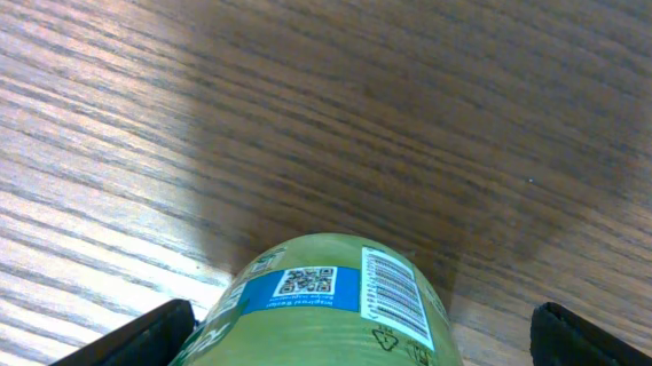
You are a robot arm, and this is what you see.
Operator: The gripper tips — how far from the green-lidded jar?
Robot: I'd put it at 1.3 in.
